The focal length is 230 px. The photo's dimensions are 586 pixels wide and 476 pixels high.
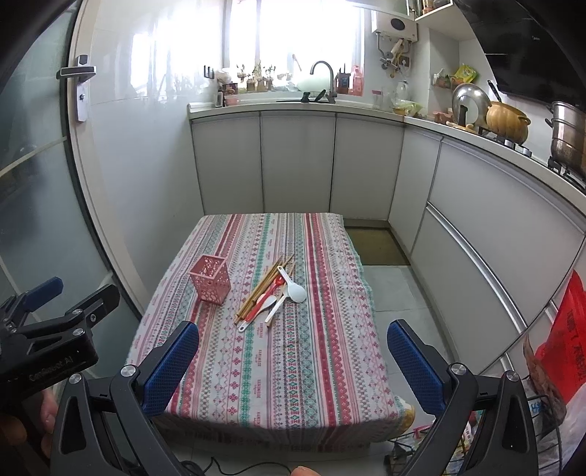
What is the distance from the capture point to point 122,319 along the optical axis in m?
0.496

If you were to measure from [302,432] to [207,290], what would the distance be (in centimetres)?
39.7

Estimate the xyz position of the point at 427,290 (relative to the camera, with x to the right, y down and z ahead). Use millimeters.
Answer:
(636, 161, 939)

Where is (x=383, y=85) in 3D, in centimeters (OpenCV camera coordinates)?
(68.5, -131.5, 125.8)

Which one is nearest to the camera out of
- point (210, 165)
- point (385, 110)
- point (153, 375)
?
point (153, 375)

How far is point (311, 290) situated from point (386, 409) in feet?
1.186

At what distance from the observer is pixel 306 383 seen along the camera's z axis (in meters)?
0.403

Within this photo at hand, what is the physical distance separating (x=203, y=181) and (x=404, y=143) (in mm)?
1217

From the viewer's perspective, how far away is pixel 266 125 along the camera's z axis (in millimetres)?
1060

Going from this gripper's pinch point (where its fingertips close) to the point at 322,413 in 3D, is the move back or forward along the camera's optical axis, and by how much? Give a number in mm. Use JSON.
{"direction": "forward", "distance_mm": 222}

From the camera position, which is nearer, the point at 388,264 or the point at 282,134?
the point at 282,134

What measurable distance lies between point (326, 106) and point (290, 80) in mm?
722

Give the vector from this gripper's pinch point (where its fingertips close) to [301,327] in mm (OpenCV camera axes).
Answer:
(16, 127, 382)

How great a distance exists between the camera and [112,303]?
0.407 ft

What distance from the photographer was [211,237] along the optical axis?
81.0cm

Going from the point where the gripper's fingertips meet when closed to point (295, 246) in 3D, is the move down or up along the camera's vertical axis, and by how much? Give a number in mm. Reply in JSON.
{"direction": "up", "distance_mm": 74}

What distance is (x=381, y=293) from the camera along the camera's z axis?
1026mm

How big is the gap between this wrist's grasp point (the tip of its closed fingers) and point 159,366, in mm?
80

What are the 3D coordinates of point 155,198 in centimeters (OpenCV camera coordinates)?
(-60.0, -25.3, 81.8)

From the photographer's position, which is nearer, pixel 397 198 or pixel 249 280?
pixel 249 280

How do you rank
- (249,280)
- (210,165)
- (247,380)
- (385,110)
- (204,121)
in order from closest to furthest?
(247,380) → (249,280) → (204,121) → (210,165) → (385,110)

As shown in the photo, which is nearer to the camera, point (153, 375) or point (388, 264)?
point (153, 375)

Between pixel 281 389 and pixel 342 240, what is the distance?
558mm

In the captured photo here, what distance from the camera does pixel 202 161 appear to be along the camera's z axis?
1.174 meters

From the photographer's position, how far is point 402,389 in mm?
632

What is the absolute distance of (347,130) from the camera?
1.071m

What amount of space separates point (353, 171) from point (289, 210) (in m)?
0.458
